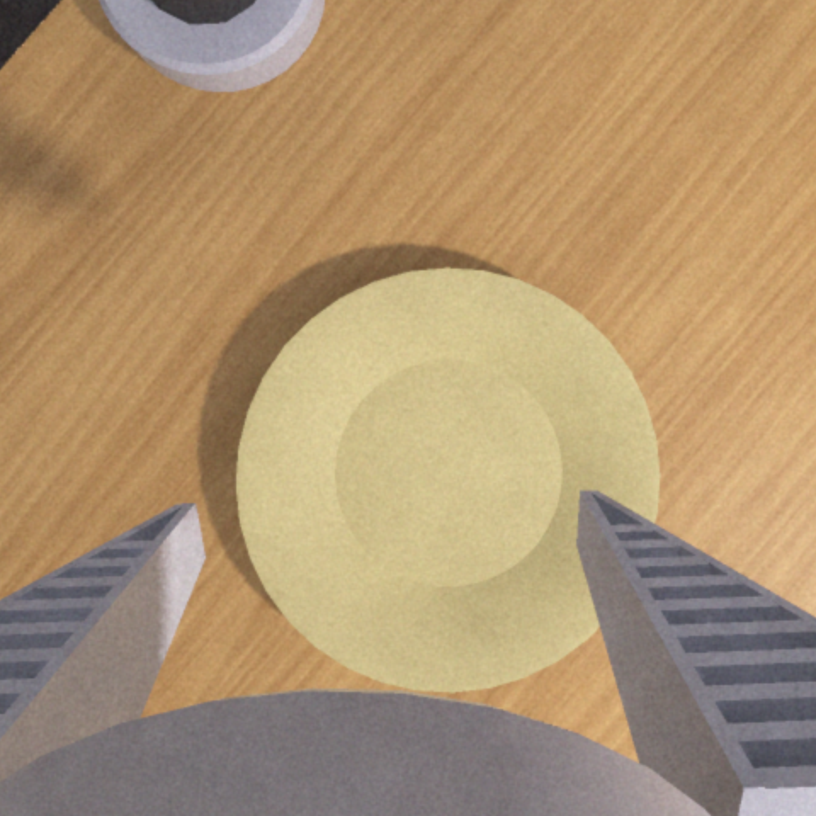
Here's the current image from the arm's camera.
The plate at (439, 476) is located 133 mm from the end effector's fingertips.
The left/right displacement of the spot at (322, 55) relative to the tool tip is 36 mm to the left.
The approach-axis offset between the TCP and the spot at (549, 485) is 115 mm.
